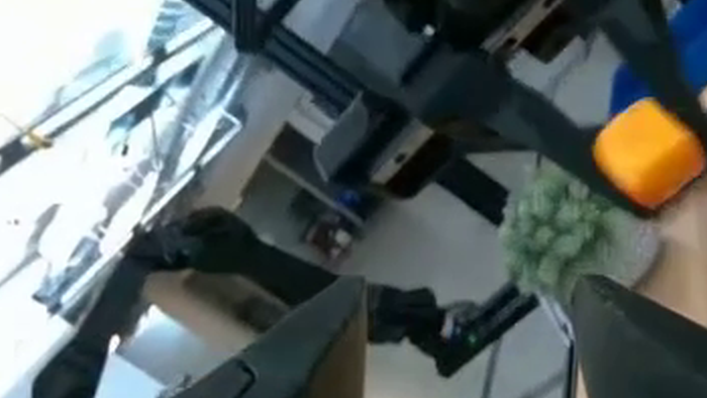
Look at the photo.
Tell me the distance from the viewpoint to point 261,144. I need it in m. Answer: 4.82
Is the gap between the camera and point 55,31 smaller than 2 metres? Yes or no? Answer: no
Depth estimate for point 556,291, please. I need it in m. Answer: 0.61
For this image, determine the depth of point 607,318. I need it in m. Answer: 0.09
